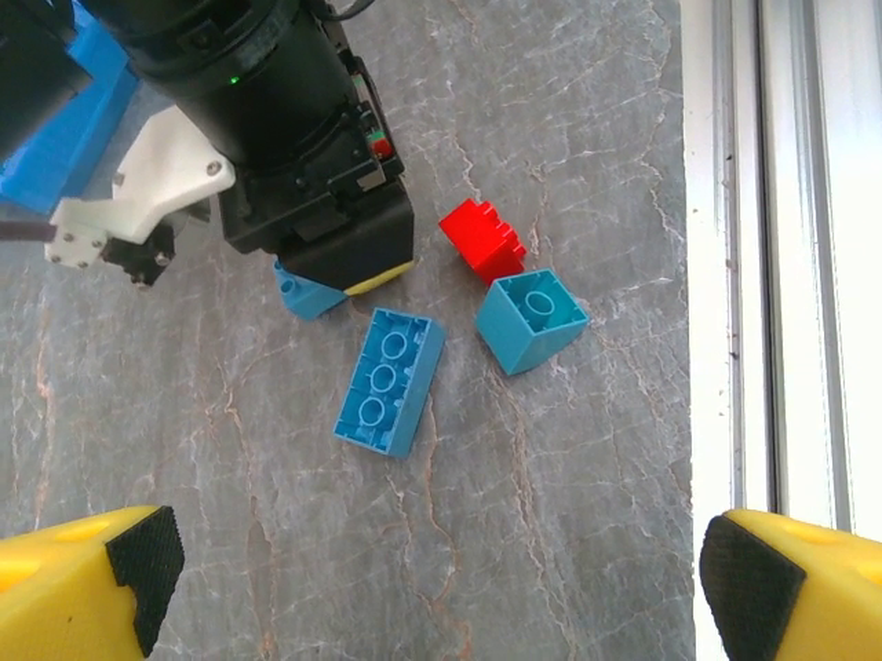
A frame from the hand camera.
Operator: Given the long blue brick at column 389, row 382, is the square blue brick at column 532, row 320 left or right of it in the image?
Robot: right
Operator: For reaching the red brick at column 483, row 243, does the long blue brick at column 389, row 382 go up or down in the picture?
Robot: up
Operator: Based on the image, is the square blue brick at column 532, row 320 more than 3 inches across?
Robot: nope
